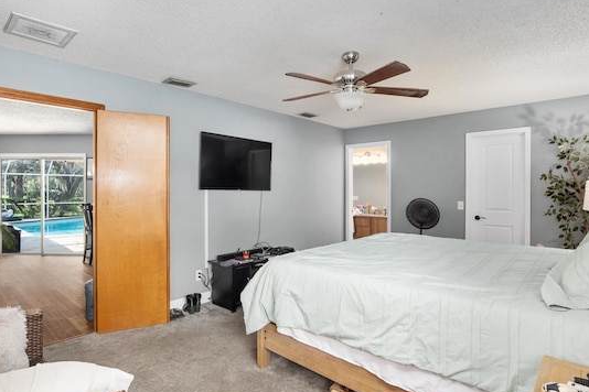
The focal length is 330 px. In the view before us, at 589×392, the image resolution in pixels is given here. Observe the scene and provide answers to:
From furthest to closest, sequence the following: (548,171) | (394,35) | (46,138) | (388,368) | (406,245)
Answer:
(46,138)
(548,171)
(406,245)
(394,35)
(388,368)

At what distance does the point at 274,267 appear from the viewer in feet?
7.73

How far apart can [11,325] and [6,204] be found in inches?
274

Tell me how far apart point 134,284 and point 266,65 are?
2353 mm

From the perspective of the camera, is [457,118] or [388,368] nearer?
[388,368]

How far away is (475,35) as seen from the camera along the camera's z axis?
2357mm

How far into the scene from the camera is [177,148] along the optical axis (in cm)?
351

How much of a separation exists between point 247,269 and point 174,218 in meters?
0.98

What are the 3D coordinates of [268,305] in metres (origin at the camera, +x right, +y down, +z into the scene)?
(-0.19, 0.76, 2.29)

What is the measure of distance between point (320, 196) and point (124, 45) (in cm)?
374

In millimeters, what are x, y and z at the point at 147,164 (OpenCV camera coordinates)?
(-1416, -303, 3051)

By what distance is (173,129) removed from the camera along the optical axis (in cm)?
347

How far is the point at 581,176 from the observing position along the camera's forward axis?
3844 millimetres

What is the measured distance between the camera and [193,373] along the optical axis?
2322 millimetres

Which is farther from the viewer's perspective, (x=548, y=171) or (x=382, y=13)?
(x=548, y=171)

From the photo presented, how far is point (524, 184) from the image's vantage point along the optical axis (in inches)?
166

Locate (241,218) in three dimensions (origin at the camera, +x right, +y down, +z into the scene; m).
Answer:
(-0.71, 0.29, 4.24)

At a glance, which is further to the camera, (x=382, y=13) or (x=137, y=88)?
(x=137, y=88)

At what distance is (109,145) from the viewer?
2.85 m

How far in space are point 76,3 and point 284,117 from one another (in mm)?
3191

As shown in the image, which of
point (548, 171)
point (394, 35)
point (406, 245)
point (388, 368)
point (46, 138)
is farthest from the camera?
point (46, 138)

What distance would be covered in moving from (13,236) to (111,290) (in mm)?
4405

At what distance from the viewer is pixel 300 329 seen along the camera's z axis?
2163 millimetres
